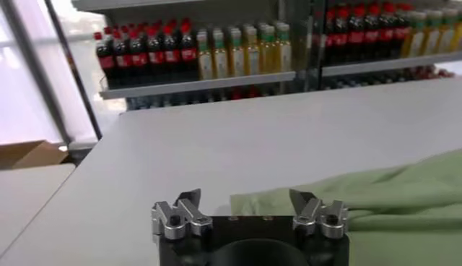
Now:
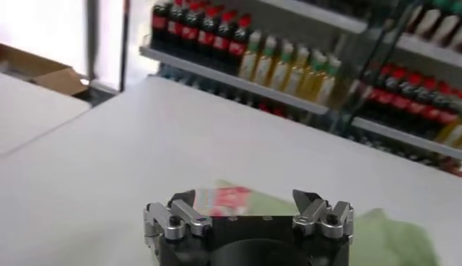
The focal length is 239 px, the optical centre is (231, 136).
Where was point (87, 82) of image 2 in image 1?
[66, 147]
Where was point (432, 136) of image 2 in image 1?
[396, 55]
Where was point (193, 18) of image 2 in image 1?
[138, 44]
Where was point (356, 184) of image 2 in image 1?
[346, 127]
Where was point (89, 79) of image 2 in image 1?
[66, 144]
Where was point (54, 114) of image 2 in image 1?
[48, 188]
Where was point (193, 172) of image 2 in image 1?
[198, 182]
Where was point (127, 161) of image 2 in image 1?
[134, 199]
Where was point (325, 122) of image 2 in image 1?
[298, 84]
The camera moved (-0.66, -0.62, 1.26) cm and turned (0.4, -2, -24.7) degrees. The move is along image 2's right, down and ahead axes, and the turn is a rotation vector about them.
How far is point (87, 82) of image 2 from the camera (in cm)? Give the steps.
In image 1: (66, 147)
Lens distortion: small
With the camera's turn undone = (66, 147) rotated by (-0.4, 2, 24.7) degrees = (88, 82)
Parallax in x = 88 − 87 = 1 px, too small to triangulate
Depth by eye ≈ 196.3 cm
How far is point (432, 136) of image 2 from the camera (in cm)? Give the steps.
In image 1: (396, 55)
Lens distortion: small
With the camera's turn undone = (396, 55) rotated by (-0.4, 2, 24.7) degrees = (427, 135)
Parallax in x = 427 − 432 = -5 px, too small to triangulate
Depth by eye ≈ 108.3 cm
